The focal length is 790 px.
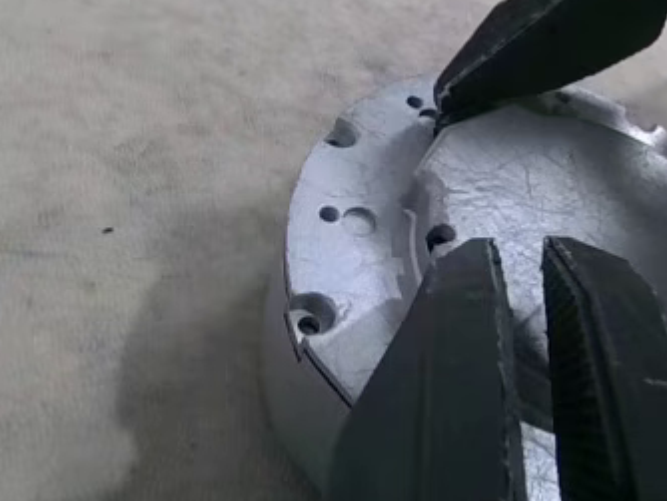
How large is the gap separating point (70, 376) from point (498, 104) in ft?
0.273

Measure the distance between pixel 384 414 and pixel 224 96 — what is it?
4.72 inches

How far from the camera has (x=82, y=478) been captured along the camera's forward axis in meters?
0.117

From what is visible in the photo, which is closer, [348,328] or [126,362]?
[348,328]

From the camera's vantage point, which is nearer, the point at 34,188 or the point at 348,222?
the point at 348,222

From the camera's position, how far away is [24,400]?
0.123 metres

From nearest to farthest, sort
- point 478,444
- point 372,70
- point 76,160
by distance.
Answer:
point 478,444
point 76,160
point 372,70

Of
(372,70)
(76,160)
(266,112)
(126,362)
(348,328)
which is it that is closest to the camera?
(348,328)

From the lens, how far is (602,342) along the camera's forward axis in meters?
0.070

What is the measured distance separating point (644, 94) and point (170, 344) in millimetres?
161

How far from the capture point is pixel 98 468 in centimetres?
11.9

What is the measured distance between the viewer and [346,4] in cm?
21.1

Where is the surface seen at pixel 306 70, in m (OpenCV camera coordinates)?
(-0.006, -0.043, 0.188)

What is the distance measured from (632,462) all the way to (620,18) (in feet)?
0.338

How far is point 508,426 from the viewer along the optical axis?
6.3cm

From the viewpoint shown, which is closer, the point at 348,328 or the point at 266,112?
the point at 348,328

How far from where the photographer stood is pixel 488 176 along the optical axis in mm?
127

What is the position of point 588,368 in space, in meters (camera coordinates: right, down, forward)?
(0.023, 0.011, 0.069)

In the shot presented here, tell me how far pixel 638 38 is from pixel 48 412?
4.74 inches

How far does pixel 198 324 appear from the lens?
137 millimetres

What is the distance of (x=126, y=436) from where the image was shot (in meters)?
0.122

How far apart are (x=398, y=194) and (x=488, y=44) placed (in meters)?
0.032

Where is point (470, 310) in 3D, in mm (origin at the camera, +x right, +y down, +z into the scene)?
(14, 6, 79)
